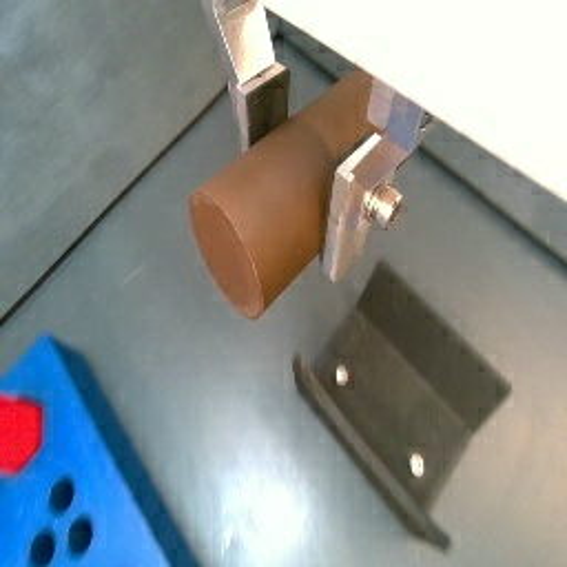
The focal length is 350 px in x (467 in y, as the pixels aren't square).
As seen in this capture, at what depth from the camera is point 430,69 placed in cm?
6.8

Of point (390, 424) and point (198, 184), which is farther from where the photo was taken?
point (198, 184)

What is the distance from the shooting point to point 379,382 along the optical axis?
0.947 ft

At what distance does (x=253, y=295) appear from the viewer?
12.6cm

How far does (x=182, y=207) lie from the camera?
37.3cm

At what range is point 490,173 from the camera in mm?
324

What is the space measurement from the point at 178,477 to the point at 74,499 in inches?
3.01

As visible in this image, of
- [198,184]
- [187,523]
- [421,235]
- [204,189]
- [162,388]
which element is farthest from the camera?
[198,184]

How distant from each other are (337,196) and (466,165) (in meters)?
0.281

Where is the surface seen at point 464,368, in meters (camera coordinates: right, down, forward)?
(0.144, 0.048, 0.264)

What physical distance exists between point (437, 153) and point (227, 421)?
282mm

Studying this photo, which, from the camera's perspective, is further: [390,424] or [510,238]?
[510,238]

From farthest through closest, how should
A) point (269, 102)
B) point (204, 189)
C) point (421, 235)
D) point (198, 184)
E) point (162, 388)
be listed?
point (198, 184) > point (421, 235) > point (162, 388) > point (269, 102) > point (204, 189)

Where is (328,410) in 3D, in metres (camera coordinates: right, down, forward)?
(0.035, 0.064, 0.236)

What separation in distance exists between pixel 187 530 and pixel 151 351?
12.2 centimetres

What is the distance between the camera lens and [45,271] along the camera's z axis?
1.171ft

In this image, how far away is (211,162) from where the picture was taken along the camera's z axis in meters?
0.388

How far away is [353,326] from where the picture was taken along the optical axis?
30.6cm

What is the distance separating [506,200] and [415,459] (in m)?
0.201

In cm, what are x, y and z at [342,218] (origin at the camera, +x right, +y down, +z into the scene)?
(2.2, -1.7, 11.8)

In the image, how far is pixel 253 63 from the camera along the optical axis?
0.443 ft

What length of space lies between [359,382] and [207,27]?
333 millimetres

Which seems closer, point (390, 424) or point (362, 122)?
point (362, 122)
